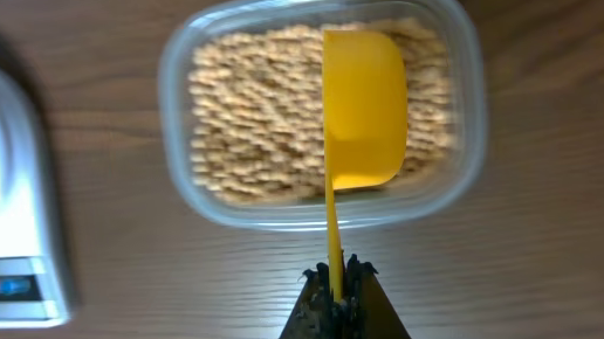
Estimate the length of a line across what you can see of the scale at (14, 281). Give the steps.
Physical span ≈ 19.5 cm
Edges: (15, 84), (15, 327)
Span in pixels = 327 - 84 = 243 px
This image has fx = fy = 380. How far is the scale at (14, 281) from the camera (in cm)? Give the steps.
Depth = focal length · physical span / span in pixels = 380 · 19.5 / 243 = 30.5 cm
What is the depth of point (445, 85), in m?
0.200
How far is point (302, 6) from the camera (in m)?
0.188
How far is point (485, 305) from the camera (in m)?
0.253
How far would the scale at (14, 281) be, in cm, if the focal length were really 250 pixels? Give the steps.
Depth = focal length · physical span / span in pixels = 250 · 19.5 / 243 = 20.1 cm
